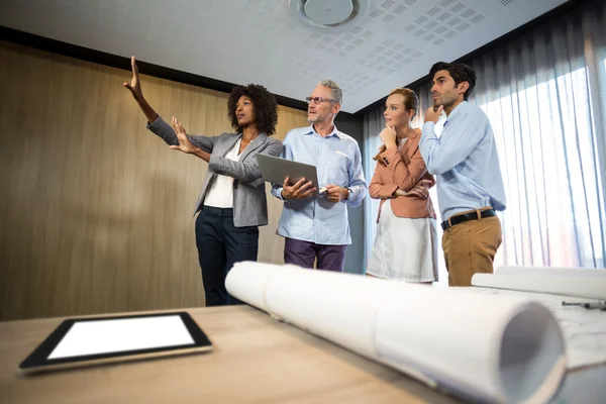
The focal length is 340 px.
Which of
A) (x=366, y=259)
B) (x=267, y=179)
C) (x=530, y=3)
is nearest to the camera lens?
(x=267, y=179)

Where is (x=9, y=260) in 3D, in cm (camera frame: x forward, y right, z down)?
(247, -216, 43)

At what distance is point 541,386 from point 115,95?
335cm

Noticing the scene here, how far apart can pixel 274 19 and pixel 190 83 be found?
1.27 metres

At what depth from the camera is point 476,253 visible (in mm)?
1298

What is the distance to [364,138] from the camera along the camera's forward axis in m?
3.96

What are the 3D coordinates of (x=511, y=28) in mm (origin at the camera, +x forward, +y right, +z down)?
(2371, 1472, -1222)

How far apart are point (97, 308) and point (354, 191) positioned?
2307 millimetres

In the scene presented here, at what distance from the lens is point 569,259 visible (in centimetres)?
210

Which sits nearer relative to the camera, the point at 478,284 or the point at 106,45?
the point at 478,284

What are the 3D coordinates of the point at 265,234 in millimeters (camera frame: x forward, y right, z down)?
(3371, -380, 329)

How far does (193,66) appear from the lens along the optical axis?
2.89 metres

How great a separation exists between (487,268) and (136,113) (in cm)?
293

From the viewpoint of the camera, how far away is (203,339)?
1.31 feet

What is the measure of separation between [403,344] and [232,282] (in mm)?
461

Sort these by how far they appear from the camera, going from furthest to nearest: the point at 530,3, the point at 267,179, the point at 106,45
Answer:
the point at 106,45, the point at 530,3, the point at 267,179

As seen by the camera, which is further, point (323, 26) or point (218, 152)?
point (323, 26)

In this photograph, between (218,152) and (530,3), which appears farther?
(530,3)

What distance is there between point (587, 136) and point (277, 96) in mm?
2520

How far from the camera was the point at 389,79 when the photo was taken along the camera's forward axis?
3031 millimetres

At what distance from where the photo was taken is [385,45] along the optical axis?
2.54m

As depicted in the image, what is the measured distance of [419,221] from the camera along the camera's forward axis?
1.59 meters

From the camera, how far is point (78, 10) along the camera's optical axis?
223cm
